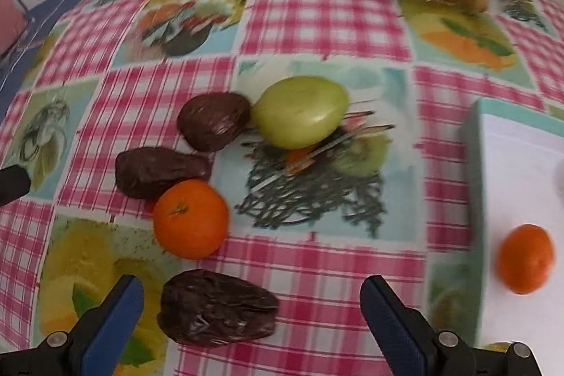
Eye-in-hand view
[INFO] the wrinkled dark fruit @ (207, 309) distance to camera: 109mm
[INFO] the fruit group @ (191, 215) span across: 35mm
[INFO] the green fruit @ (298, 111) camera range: 128mm
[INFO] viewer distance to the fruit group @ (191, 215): 123mm
